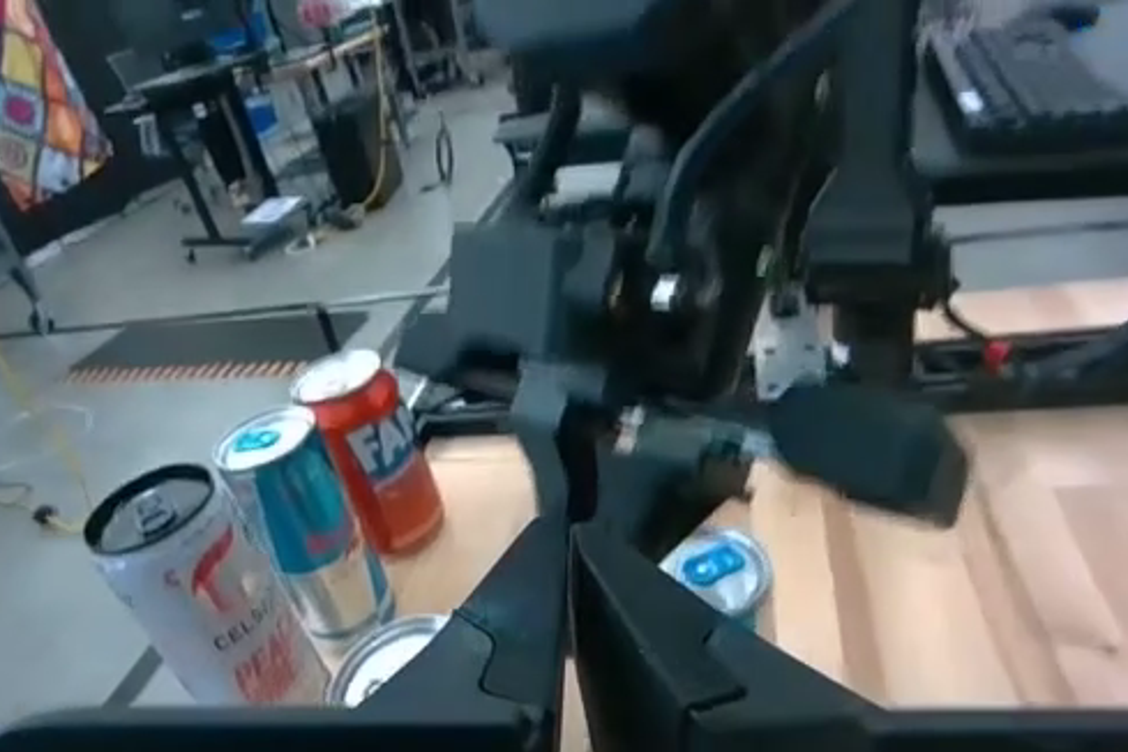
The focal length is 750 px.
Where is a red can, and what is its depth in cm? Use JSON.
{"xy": [344, 384], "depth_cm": 42.6}
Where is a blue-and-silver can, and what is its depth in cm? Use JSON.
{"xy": [718, 564], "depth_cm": 29.6}
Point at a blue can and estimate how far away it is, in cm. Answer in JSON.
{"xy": [273, 462], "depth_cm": 35.2}
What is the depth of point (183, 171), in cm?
414.4
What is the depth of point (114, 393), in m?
3.046
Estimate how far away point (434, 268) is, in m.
3.394
